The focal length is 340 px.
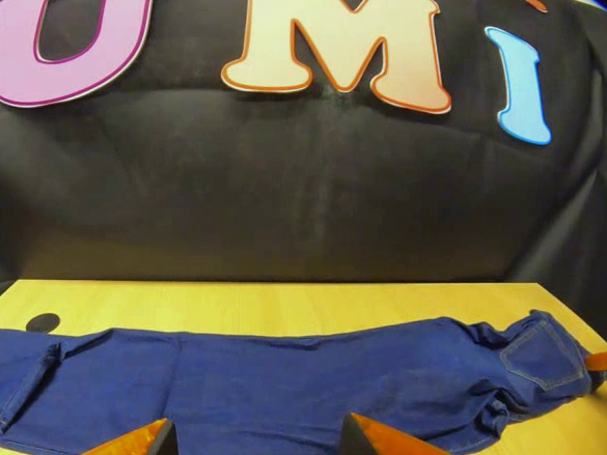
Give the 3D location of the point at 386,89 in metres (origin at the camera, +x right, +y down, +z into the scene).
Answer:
(0.124, -0.231, 0.437)

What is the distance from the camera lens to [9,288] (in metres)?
0.41

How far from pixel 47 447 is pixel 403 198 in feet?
1.95

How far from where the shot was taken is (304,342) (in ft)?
1.29

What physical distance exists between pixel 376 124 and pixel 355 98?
0.171 ft

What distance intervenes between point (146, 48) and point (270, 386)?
0.50 metres

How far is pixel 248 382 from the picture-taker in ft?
1.06

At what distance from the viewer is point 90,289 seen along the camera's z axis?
1.459ft

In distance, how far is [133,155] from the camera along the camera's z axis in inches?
15.62

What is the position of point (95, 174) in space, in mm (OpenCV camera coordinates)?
(-279, -98, 393)

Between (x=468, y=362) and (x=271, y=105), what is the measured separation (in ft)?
1.45

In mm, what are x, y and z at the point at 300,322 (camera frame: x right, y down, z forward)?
(-3, 153, 453)

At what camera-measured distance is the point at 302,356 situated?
1.236ft

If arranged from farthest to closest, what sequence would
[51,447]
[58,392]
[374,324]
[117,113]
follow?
[374,324], [117,113], [58,392], [51,447]

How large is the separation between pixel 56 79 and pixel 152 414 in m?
0.49

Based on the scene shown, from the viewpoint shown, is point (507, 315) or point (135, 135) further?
point (507, 315)

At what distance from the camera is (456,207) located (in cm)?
54.3

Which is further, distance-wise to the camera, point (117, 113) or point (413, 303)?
point (413, 303)

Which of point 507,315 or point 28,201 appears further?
point 507,315

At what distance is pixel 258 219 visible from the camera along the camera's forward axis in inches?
18.85

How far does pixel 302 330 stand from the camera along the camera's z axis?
43.8cm

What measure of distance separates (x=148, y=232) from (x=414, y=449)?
0.46 metres

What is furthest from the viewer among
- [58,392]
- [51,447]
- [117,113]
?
[117,113]
